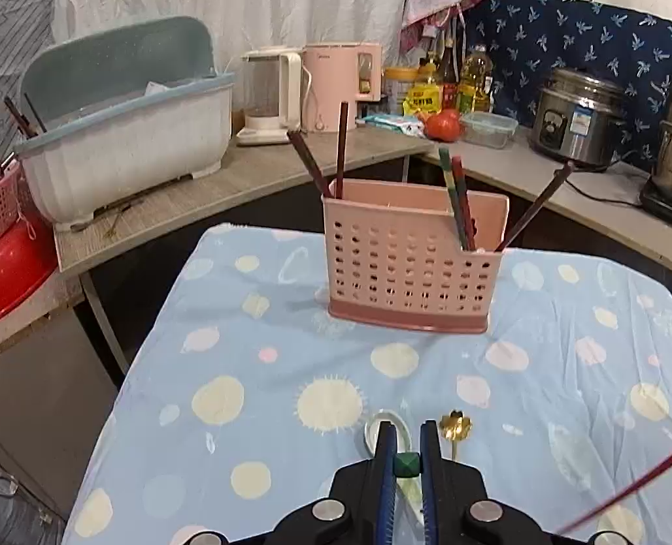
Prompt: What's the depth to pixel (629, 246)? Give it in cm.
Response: The depth is 60.6 centimetres.

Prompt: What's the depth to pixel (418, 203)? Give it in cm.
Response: The depth is 43.2 centimetres.

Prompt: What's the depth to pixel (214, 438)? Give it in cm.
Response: The depth is 32.7 centimetres.

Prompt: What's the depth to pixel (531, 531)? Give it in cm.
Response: The depth is 5.6 centimetres.

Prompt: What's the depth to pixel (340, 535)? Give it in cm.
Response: The depth is 6.8 centimetres.

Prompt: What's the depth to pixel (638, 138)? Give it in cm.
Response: The depth is 97.6 centimetres.

